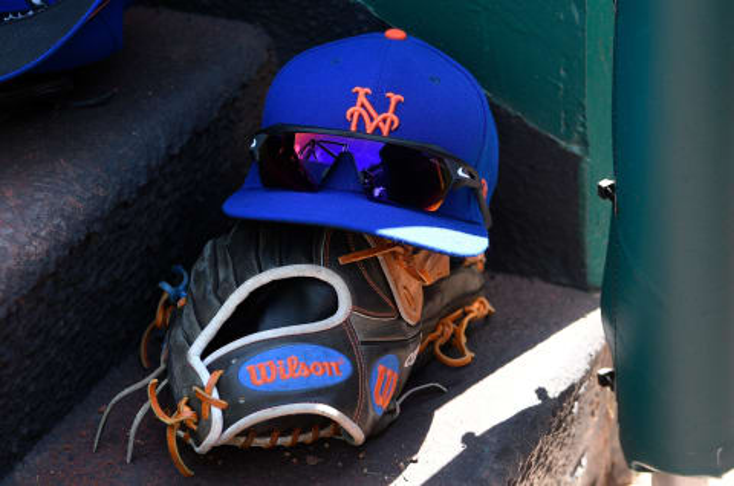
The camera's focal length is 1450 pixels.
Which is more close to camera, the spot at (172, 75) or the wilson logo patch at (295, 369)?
Should be the wilson logo patch at (295, 369).
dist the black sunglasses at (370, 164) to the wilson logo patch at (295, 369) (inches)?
It comes to 7.3 inches.
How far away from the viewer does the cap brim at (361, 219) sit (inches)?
It's 38.2 inches away.
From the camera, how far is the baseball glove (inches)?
Its depth is about 37.4 inches.
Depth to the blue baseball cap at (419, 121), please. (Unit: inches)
The camera is 39.8 inches from the blue baseball cap at (419, 121).
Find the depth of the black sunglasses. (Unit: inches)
It's 41.5 inches away.
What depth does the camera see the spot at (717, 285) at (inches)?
It's roughly 34.7 inches from the lens.
